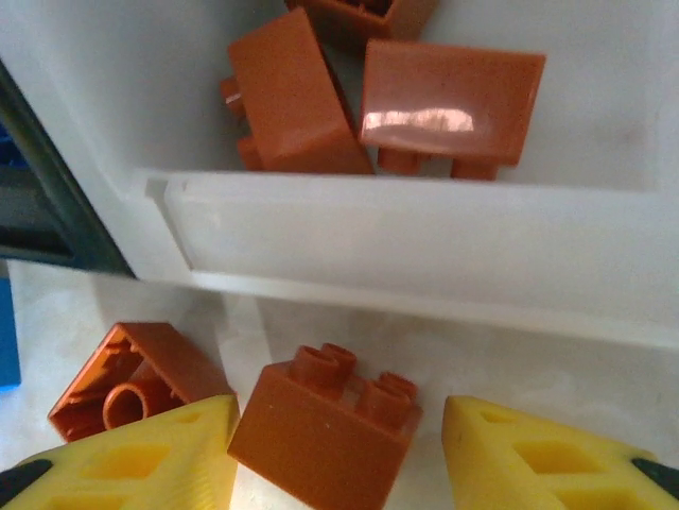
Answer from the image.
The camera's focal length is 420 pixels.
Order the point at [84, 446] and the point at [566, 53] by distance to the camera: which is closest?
The point at [84, 446] is the nearer one.

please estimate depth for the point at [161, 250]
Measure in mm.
I'd say 82 mm.

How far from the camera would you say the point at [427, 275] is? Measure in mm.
71 mm, roughly.

